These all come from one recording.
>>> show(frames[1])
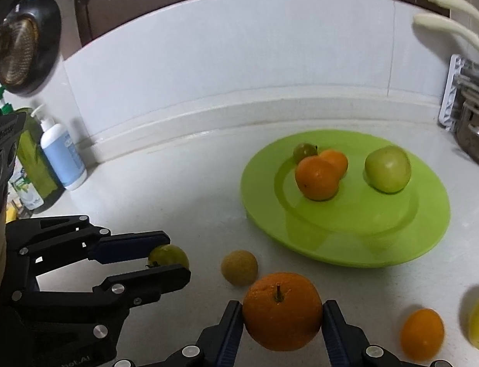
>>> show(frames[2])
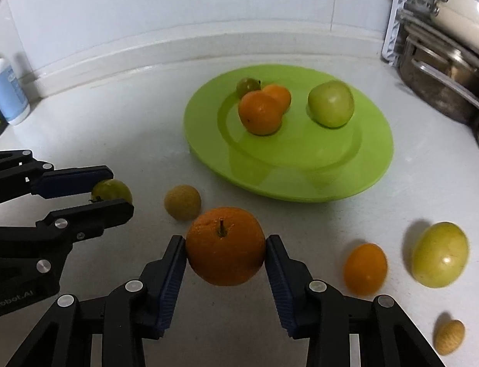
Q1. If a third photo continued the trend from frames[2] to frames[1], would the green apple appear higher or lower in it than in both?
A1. lower

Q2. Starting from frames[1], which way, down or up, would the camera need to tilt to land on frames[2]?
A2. down

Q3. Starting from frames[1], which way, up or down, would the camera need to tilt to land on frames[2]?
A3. down

